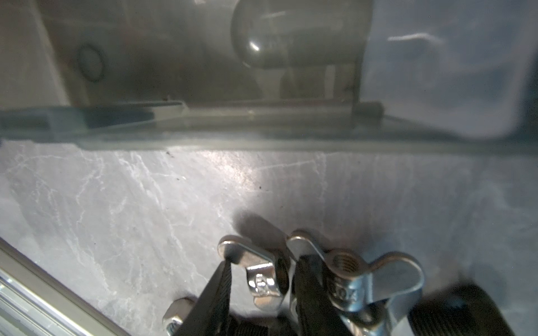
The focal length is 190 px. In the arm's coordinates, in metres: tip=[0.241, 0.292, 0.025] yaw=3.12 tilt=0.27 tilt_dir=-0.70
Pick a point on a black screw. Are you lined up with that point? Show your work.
Black screw: at (453, 313)
Going straight down, the gripper lands at: (261, 270)
Offset right in the image ≈ 0.086 m
Offset up in the image ≈ -0.009 m
Image right, in the arm's axes = (cos(yaw), sin(yaw)) = (cos(3.12), sin(3.12)) = (-1.000, 0.022)
Image up, in the arm's axes = (-sin(yaw), cos(yaw)) = (-0.022, -1.000)
Move = offset right × image right + offset up × image up = 0.086 × (-1.000, 0.022) + (-0.009) × (-0.022, -1.000) = (-0.086, 0.011) m
Goal = tip + move = (0.241, 0.292) + (-0.086, 0.011) = (0.155, 0.303) m
Distance to move = √((-0.086)² + 0.011²) = 0.087 m
Lined up (within 0.02 m)? 0.087 ≥ 0.02, so no
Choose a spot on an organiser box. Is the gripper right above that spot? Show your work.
Organiser box: at (180, 72)
Going straight down, the gripper lands at: (261, 270)
Offset right in the image ≈ -0.038 m
Offset up in the image ≈ 0.087 m
Image right, in the arm's axes = (cos(yaw), sin(yaw)) = (cos(3.12), sin(3.12)) = (-1.000, 0.022)
Image up, in the arm's axes = (-sin(yaw), cos(yaw)) = (-0.022, -1.000)
Move = offset right × image right + offset up × image up = -0.038 × (-1.000, 0.022) + 0.087 × (-0.022, -1.000) = (0.036, -0.088) m
Goal = tip + move = (0.241, 0.292) + (0.036, -0.088) = (0.277, 0.204) m
Distance to move = √(0.036² + (-0.088)²) = 0.095 m
Lined up (within 0.02 m)? 0.095 ≥ 0.02, so no
